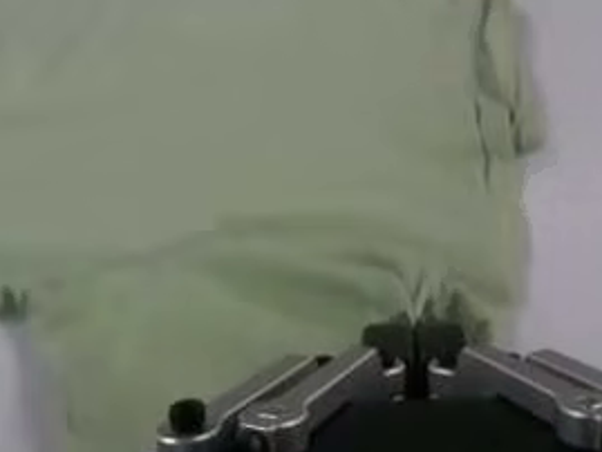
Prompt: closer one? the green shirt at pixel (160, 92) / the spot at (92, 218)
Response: The closer one is the spot at (92, 218).

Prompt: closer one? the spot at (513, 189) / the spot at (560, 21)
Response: The closer one is the spot at (513, 189).

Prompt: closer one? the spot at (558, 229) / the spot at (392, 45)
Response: The closer one is the spot at (558, 229).

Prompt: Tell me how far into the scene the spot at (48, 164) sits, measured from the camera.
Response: 34.8cm or so.

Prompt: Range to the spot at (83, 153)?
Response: 35.4cm from the camera.

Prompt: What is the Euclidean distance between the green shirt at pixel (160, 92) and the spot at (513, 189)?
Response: It's about 18.8cm.

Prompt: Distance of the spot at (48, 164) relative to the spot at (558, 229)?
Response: The distance is about 22.7cm.

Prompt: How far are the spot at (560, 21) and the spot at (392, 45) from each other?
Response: That's roughly 14.4cm.

